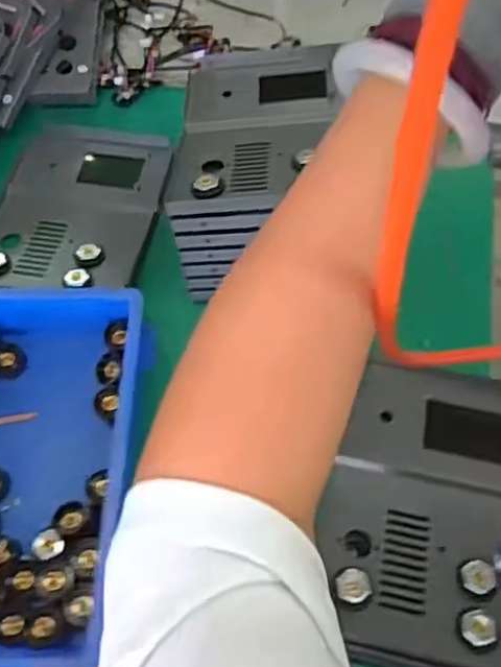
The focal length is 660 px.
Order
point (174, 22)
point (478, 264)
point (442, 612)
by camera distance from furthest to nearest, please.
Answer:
point (174, 22) > point (478, 264) > point (442, 612)

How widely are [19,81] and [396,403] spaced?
55.2 centimetres

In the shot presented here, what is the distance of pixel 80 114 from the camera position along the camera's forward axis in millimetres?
792

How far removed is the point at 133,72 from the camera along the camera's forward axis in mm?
805

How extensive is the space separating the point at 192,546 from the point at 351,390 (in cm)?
8.4

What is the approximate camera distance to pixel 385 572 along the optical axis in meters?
0.54

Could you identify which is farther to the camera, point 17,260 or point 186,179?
point 17,260

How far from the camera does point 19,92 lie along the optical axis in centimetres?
75.6

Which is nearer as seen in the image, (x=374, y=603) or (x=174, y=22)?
(x=374, y=603)

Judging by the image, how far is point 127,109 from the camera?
0.80 m

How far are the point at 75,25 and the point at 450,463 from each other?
26.01 inches

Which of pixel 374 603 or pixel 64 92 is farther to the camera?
pixel 64 92

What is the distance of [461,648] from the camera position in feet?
1.65

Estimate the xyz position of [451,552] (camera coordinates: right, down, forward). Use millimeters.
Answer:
(159, 171, 543)

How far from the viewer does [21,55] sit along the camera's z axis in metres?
0.73

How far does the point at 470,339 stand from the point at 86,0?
61.3 cm

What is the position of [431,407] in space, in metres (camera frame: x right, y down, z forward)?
(0.163, 0.065, 0.603)

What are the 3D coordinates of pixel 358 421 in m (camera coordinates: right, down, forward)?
(0.096, 0.077, 0.601)

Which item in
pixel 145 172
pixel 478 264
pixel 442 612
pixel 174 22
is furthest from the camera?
pixel 174 22

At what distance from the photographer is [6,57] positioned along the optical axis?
0.72m

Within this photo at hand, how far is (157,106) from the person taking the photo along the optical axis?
79.4cm

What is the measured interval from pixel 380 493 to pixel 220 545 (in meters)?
0.37

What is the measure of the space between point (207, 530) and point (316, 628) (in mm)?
49
